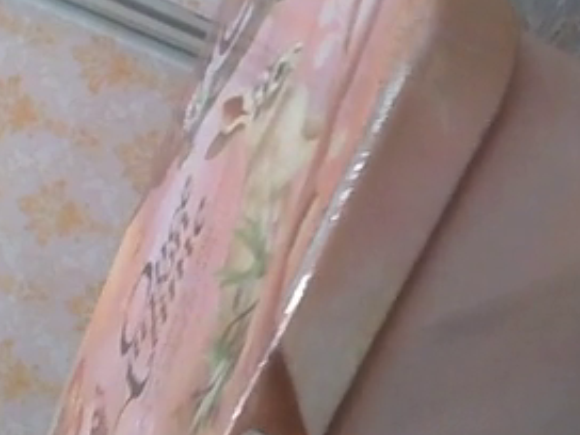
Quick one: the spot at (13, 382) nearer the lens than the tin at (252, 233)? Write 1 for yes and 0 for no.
0
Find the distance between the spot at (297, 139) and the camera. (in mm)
about 140 millimetres
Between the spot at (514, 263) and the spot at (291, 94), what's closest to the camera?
the spot at (514, 263)
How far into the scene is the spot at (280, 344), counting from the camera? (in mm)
about 119 millimetres
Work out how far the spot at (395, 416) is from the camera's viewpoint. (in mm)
about 128 millimetres
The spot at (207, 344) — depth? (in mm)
about 150 millimetres
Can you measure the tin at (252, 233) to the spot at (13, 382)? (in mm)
about 577 millimetres
